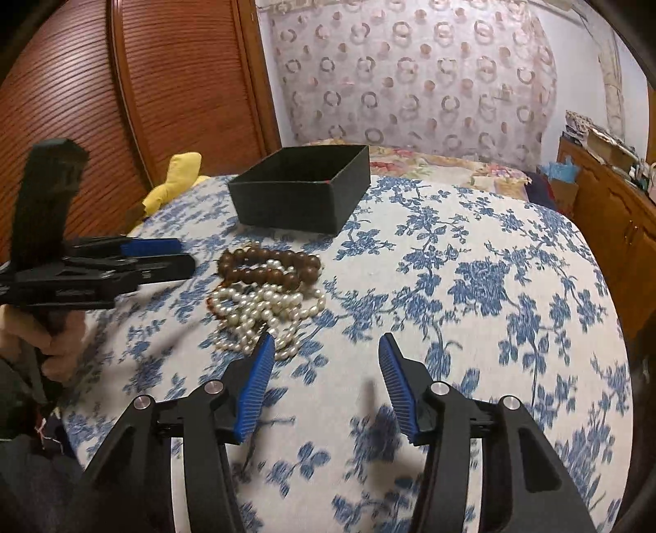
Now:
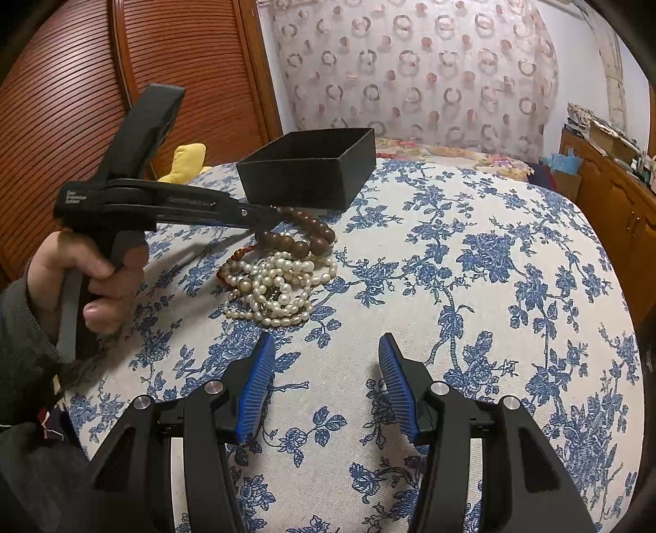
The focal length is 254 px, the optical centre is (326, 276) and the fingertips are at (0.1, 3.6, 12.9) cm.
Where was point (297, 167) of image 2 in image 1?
[288, 190]
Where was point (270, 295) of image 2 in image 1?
[258, 328]
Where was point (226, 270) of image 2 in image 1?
[215, 297]
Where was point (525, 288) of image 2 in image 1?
[517, 320]
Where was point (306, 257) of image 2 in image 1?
[295, 288]
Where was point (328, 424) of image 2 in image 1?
[313, 459]
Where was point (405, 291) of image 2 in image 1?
[393, 326]
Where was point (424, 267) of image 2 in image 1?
[415, 300]
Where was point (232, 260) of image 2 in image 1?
[221, 287]
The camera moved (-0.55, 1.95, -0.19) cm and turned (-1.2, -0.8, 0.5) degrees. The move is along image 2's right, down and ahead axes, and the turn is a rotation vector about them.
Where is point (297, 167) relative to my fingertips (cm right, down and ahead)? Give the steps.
Same point in image 1: (288, 190)
Lens distortion: too large to triangulate
Estimated depth ≈ 22.9 cm
Right of the camera ≈ -2.9 cm
Down from the camera ≈ -10.6 cm
From the fingertips = (right, down, depth) - fingertips = (-2.9, -10.6, 22.9) - (0.1, 3.6, 12.9) = (-3.0, -14.2, 10.0) cm
Between the fingers? no
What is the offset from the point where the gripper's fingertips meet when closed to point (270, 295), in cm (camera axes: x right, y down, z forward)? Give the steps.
Same point in image 1: (258, 328)
Lens distortion: small
Corrected for the turn = (258, 328) rotated by (1.2, 0.8, -0.5) degrees = (262, 323)
Shift in y = 323 - 295 = 28 px
Pixels from centre = 323 - 276 = 47 px
Depth = (focal length × move down - pixels from centre × move ahead) / shift = (254 × 1.95 - 47 × (-0.19)) / 28 = (495.3 - (-8.93)) / 28 = 504.23 / 28 = 18.0 cm
Right of the camera = (x - centre x) × depth / focal length = (270 - 326) × 18.0 / 254 = -4.0 cm
Down from the camera = (y - centre y) × depth / focal length = (295 - 276) × 18.0 / 254 = 1.3 cm
From the fingertips = (right, down, depth) - fingertips = (-4.0, 1.3, 18.0) - (0.1, 3.6, 12.9) = (-4.1, -2.3, 5.1) cm
Between the fingers? no
